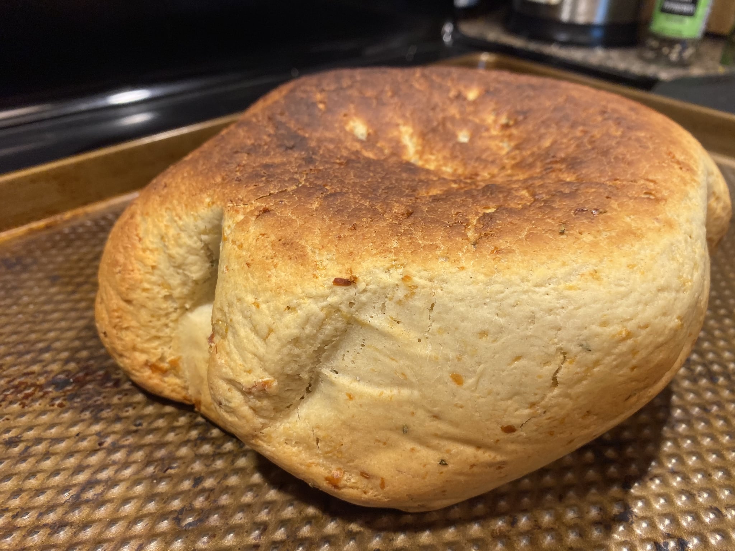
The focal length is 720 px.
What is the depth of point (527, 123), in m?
0.276
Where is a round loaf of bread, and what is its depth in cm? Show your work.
Location: (418, 274)
Opposite edges: (96, 314), (722, 234)
Size in pixels = √((722 - 96)² + (314 - 234)²) = 631 px
Physical size ≈ 19.5 cm
Depth = focal length × physical size / size in pixels = 720 × 19.5 / 631 = 22.3 cm
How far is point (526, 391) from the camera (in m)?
0.208
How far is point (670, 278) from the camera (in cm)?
21.1
